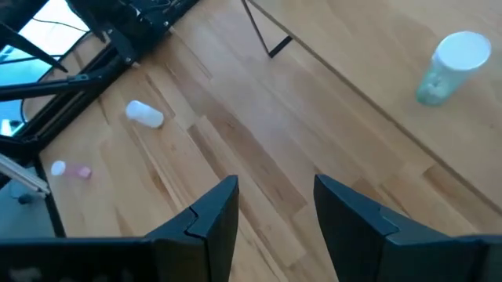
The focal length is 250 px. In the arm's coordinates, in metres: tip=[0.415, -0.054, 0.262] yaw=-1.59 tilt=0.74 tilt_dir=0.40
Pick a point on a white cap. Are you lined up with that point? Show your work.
White cap: pixel (463, 53)
Where the gripper would land if it went straight down: (332, 209)
Error right in the picture ≈ 0.099 m
Error up in the picture ≈ 0.081 m
Picture right, in the arm's axes = (cos(yaw), sin(yaw)) = (cos(-1.59), sin(-1.59)) = (-0.019, -1.000)
Picture up, in the arm's axes = (-sin(yaw), cos(yaw)) = (1.000, -0.019)
Move = error right × picture right + error up × picture up = 0.099 × (-0.019, -1.000) + 0.081 × (1.000, -0.019) = (0.079, -0.101) m
Target = tip + move = (0.415, -0.054) + (0.079, -0.101) = (0.494, -0.155) m
Distance to move = √(0.079² + (-0.101)²) = 0.128 m
Lined up (within 0.02 m)? 0.128 ≥ 0.02, so no
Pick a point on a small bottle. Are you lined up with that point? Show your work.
Small bottle: pixel (140, 113)
Where the gripper would land if it went straight down: (332, 209)
Error right in the picture ≈ -0.296 m
Error up in the picture ≈ 0.158 m
Picture right, in the arm's axes = (cos(yaw), sin(yaw)) = (cos(-1.59), sin(-1.59)) = (-0.019, -1.000)
Picture up, in the arm's axes = (-sin(yaw), cos(yaw)) = (1.000, -0.019)
Move = error right × picture right + error up × picture up = -0.296 × (-0.019, -1.000) + 0.158 × (1.000, -0.019) = (0.164, 0.293) m
Target = tip + move = (0.415, -0.054) + (0.164, 0.293) = (0.579, 0.239) m
Distance to move = √(0.164² + 0.293²) = 0.336 m
Lined up (within 0.02 m)? 0.336 ≥ 0.02, so no
